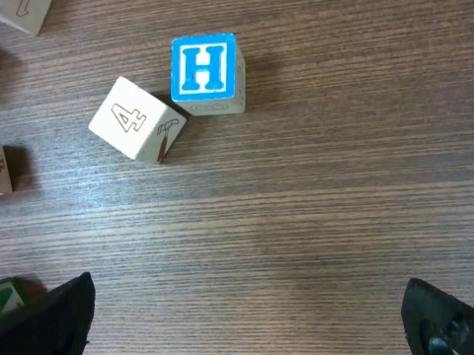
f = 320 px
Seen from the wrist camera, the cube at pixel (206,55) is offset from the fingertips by 2.0 cm left.
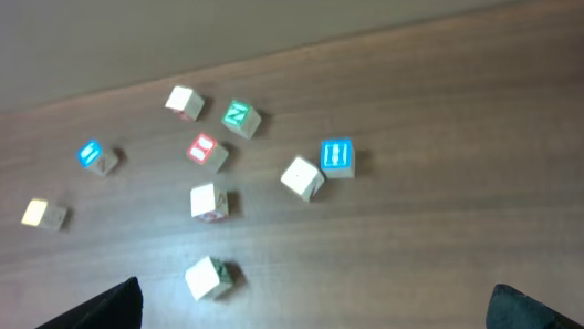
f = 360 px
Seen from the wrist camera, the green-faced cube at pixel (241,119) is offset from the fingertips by 8.7 cm left.
